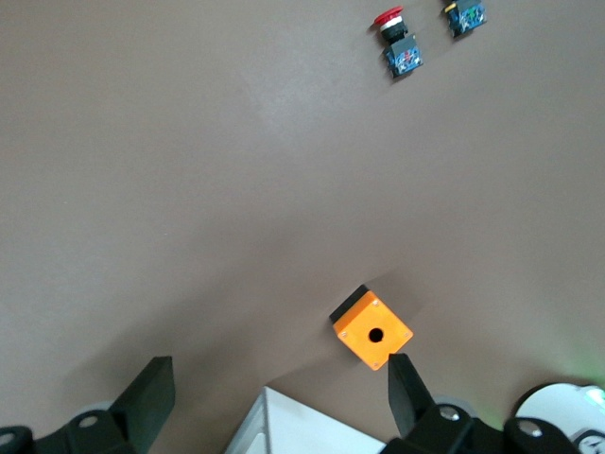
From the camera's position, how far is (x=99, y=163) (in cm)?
46.4

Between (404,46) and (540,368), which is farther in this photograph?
(540,368)

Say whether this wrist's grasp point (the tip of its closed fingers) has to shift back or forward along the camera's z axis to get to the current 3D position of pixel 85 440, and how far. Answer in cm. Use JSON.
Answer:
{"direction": "back", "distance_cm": 6.8}

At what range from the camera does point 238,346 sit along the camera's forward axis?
1.733ft

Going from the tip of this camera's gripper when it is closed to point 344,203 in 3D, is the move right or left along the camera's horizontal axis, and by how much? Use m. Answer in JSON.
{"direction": "right", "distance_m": 0.066}

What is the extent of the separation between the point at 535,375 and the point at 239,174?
57.7cm

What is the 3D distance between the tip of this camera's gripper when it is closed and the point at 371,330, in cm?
35.1

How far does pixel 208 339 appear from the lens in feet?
1.709

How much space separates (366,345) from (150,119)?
0.405 metres

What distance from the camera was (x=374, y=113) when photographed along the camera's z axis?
19.50 inches

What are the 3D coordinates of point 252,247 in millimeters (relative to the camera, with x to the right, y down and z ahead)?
(-72, 26, 507)

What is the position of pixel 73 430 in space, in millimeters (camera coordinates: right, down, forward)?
(-64, 56, 100)

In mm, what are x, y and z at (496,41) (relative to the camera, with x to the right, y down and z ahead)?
(264, -258, 498)

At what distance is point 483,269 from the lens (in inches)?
21.86

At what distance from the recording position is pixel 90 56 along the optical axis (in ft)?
1.450

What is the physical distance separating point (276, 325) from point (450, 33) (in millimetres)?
470

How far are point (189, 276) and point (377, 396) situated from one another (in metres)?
0.343

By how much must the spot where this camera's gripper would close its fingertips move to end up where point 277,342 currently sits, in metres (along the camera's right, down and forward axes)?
(-0.029, 0.107, 0.371)

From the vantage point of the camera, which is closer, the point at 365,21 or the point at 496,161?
the point at 365,21

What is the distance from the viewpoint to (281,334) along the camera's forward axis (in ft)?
1.748

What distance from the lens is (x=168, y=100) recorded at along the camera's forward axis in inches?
18.18

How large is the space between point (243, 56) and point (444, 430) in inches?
18.56

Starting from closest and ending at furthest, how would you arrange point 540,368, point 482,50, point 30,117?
point 30,117, point 482,50, point 540,368

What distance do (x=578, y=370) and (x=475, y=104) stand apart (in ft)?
1.566

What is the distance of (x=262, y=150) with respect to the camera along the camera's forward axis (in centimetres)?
48.6

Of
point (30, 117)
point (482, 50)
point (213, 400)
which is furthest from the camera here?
point (213, 400)
